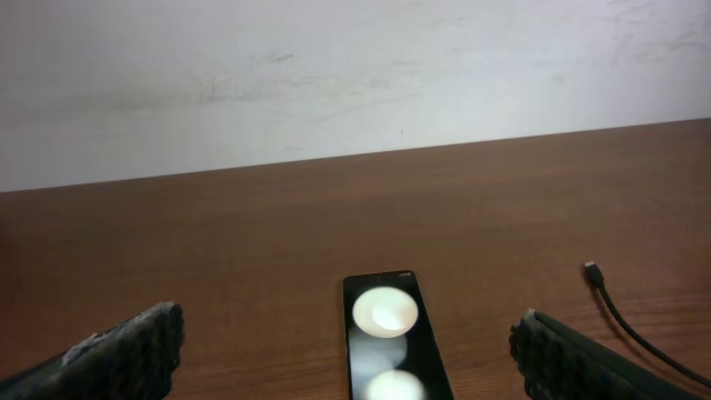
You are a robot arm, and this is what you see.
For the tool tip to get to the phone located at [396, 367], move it 1.2in to the right, 6.3in down and 4.6in forward.
